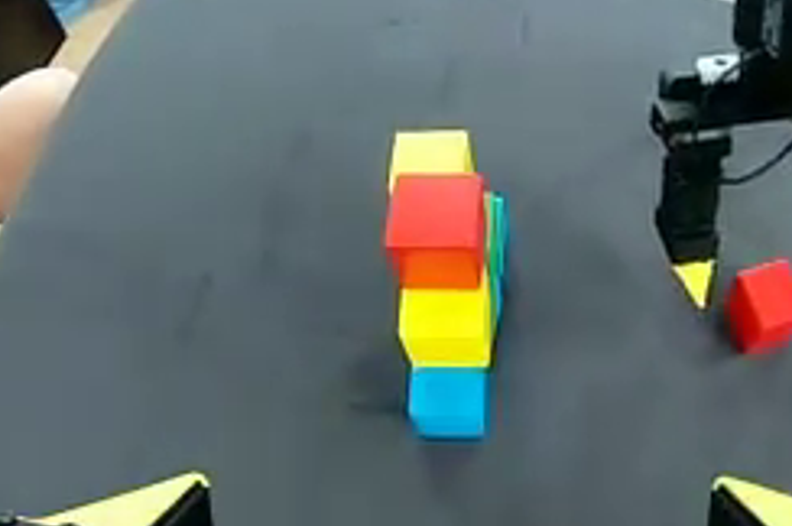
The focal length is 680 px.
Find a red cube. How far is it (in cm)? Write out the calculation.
Pixel: (436, 238)
Edges: (434, 176), (434, 287)
Size in pixels = 287 − 176 = 111 px
True size ≈ 3.8 cm
Depth = focal length × true size / size in pixels = 680 × 3.8 / 111 = 23.3 cm
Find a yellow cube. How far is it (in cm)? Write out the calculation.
Pixel: (443, 323)
Edges: (400, 323), (491, 323)
Size in pixels = 491 − 400 = 91 px
True size ≈ 3.2 cm
Depth = focal length × true size / size in pixels = 680 × 3.2 / 91 = 23.9 cm
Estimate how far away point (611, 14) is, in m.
0.445
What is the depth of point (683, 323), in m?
0.321
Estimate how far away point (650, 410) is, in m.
0.299
